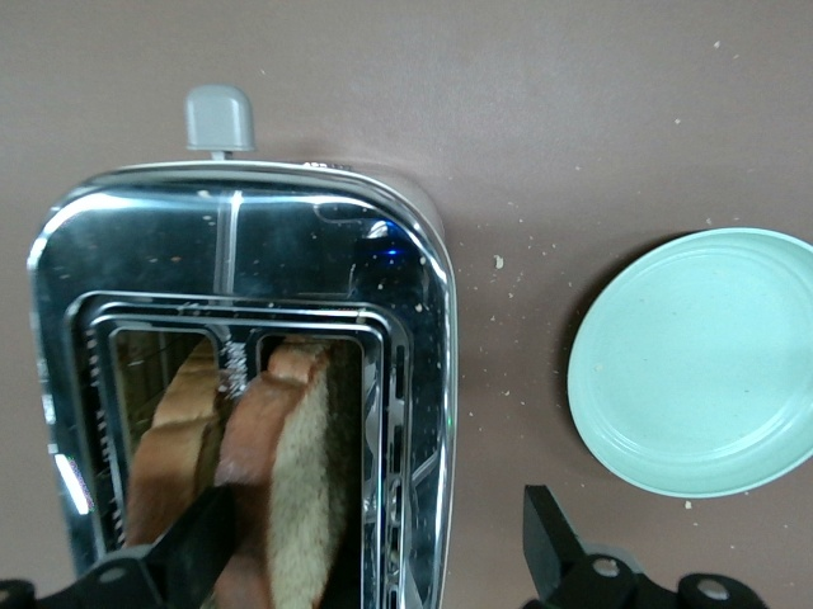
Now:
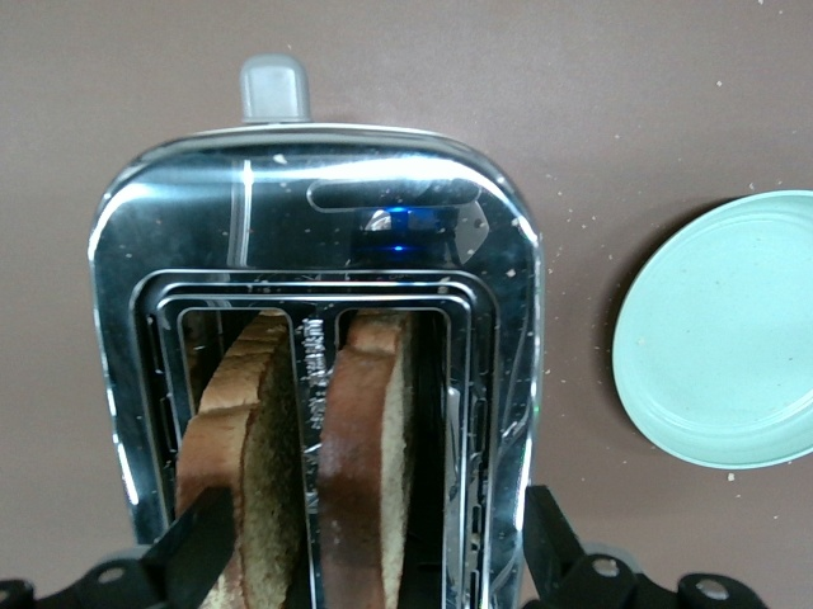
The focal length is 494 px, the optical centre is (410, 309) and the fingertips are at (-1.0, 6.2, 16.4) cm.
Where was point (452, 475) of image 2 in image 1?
[368, 496]
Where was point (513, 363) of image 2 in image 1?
[422, 392]
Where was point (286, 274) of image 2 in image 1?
[211, 300]
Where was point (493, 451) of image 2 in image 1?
[406, 474]
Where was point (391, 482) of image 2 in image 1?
[295, 508]
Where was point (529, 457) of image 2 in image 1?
[442, 481]
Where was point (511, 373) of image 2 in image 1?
[420, 401]
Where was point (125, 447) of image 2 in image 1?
[63, 454]
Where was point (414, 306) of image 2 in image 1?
[329, 334]
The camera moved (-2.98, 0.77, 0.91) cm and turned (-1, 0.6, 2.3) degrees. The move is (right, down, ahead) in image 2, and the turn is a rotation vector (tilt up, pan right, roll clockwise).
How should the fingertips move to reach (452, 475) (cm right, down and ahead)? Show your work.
In image 1: (368, 496)
Lens distortion: small
With the camera's turn undone = (368, 496) rotated by (1, -0.6, -2.3) degrees = (370, 488)
Shift in x = 370 − 452 = -82 px
Pixels from centre = 370 − 410 = -40 px
Depth = (focal length × move right − pixels from centre × move ahead) / shift = (494 × (-2.98) − (-40) × 0.91) / (-82) = (-1472.12 − (-36.4)) / (-82) = -1435.72 / (-82) = 17.5 cm
Right of the camera = (x − centre x) × depth / focal length = (452 − 410) × 17.5 / 494 = 1.5 cm
Down from the camera = (y − centre y) × depth / focal length = (475 − 309) × 17.5 / 494 = 5.9 cm
Offset = (right, down, depth) − fingertips = (1.5, 5.9, 17.5) − (-1.0, 6.2, 16.4) = (2.5, -0.3, 1.1) cm
Between the fingers? maybe
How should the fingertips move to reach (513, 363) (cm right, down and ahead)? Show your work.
In image 1: (422, 392)
Lens distortion: small
With the camera's turn undone = (422, 392) rotated by (1, -0.6, -2.3) degrees = (420, 383)
Shift in x = 420 − 513 = -93 px
Pixels from centre = 420 − 410 = 10 px
Depth = (focal length × move right − pixels from centre × move ahead) / shift = (494 × (-2.98) − 10 × 0.91) / (-93) = (-1472.12 − 9.1) / (-93) = -1481.22 / (-93) = 15.9 cm
Right of the camera = (x − centre x) × depth / focal length = (513 − 410) × 15.9 / 494 = 3.3 cm
Down from the camera = (y − centre y) × depth / focal length = (363 − 309) × 15.9 / 494 = 1.7 cm
Offset = (right, down, depth) − fingertips = (3.3, 1.7, 15.9) − (-1.0, 6.2, 16.4) = (4.3, -4.5, -0.5) cm
Between the fingers? no
